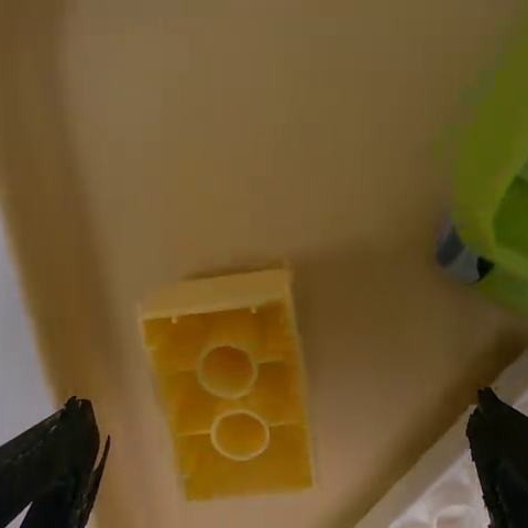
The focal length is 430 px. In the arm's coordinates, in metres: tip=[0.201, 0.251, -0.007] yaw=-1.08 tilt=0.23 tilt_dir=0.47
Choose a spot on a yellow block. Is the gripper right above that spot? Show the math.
Yellow block: pixel (228, 380)
Where the gripper would land: (277, 408)
Error right in the picture ≈ -0.012 m
Error up in the picture ≈ 0.007 m
Picture right, in the arm's axes = (cos(yaw), sin(yaw)) = (cos(-1.08), sin(-1.08)) = (0.471, -0.882)
Picture up, in the arm's axes = (-sin(yaw), cos(yaw)) = (0.882, 0.471)
Move = error right × picture right + error up × picture up = -0.012 × (0.471, -0.882) + 0.007 × (0.882, 0.471) = (0.001, 0.014) m
Goal = tip + move = (0.201, 0.251) + (0.001, 0.014) = (0.202, 0.265) m
Distance to move = √(0.001² + 0.014²) = 0.014 m
Lined up (within 0.02 m)? 0.014 < 0.02, so yes
